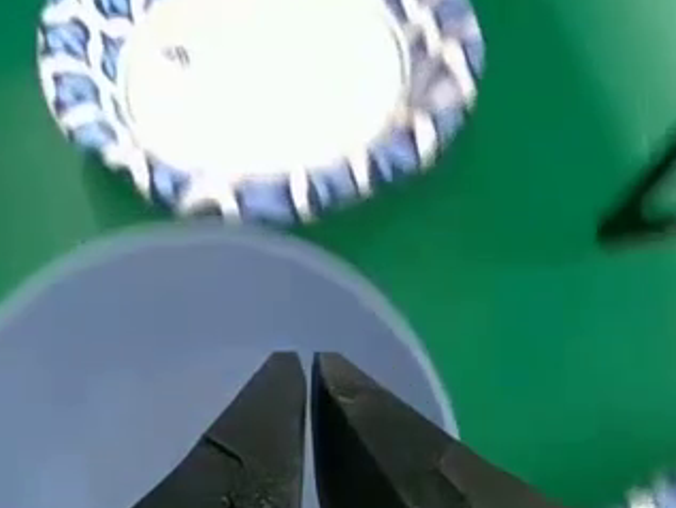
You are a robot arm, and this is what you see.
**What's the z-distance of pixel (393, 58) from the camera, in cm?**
Approximately 32.9 centimetres

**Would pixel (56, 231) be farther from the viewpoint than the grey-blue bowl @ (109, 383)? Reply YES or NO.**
YES

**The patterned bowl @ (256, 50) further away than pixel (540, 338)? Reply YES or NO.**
YES

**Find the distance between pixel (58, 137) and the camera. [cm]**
Approximately 31.0 centimetres

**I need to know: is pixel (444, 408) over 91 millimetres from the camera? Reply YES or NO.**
YES

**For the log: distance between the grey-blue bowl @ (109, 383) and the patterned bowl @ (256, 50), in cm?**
Approximately 18.0 centimetres

